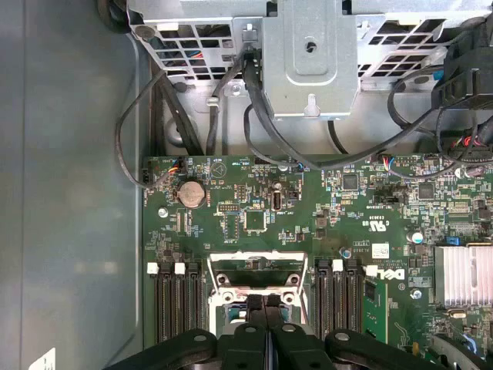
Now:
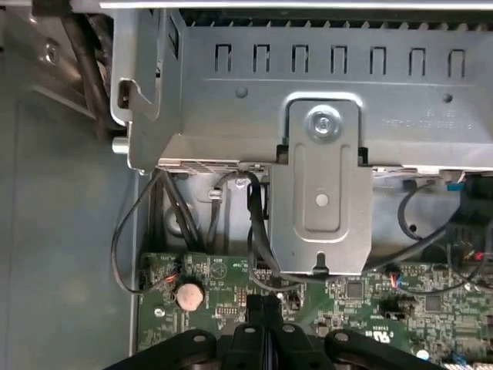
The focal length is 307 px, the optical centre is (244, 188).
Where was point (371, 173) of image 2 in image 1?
[355, 23]
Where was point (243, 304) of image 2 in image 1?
[244, 201]
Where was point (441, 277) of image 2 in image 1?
[432, 165]
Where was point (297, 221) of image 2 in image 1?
[288, 67]
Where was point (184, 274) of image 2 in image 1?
[185, 175]
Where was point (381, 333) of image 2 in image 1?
[377, 222]
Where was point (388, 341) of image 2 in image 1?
[384, 229]
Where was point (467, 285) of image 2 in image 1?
[457, 171]
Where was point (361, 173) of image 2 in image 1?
[346, 20]
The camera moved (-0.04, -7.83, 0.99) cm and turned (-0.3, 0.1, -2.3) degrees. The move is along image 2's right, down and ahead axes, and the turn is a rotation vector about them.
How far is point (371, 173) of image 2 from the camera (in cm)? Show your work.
In image 1: (355, 23)
Lens distortion: small
Corrected for the turn = (355, 23) rotated by (0.3, -0.1, 2.3) degrees = (361, 26)
Disparity in y = 26 − 173 = -147 px
Pixels from centre = 26 − 188 = -162 px
Depth = (focal length × move down − pixels from centre × move ahead) / disparity = (307 × (-7.83) − (-162) × 0.99) / (-147) = (-2403.81 − (-160.38)) / (-147) = -2243.43 / (-147) = 15.3 cm
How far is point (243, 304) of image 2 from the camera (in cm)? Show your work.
In image 1: (244, 201)
Lens distortion: small
Corrected for the turn = (244, 201) rotated by (0.3, -0.1, 2.3) degrees = (243, 199)
Disparity in y = 199 − 304 = -105 px
Pixels from centre = 199 − 188 = 11 px
Depth = (focal length × move down − pixels from centre × move ahead) / disparity = (307 × (-7.83) − 11 × 0.99) / (-105) = (-2403.81 − 10.89) / (-105) = -2414.7 / (-105) = 23.0 cm
